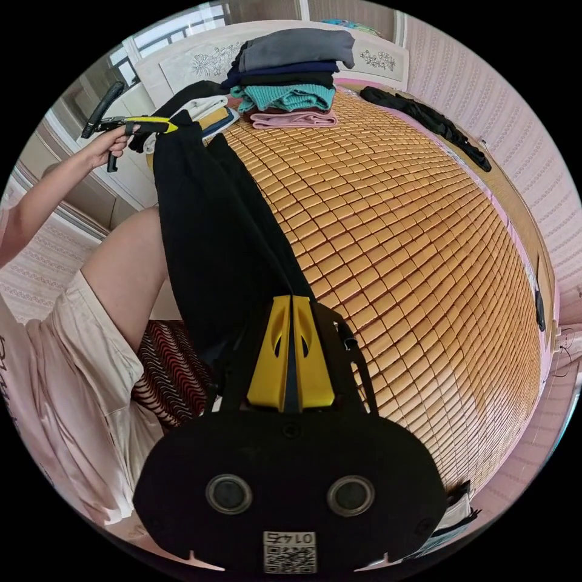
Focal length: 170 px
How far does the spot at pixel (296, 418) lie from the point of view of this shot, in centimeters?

4.7 cm.

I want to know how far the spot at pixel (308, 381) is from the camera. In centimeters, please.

6.5 cm.

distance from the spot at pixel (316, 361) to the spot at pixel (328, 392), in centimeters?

1.6 cm.

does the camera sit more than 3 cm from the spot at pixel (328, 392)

Yes.

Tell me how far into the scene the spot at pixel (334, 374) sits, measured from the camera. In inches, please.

2.6 in.

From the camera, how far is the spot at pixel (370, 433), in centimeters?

4.1 cm.

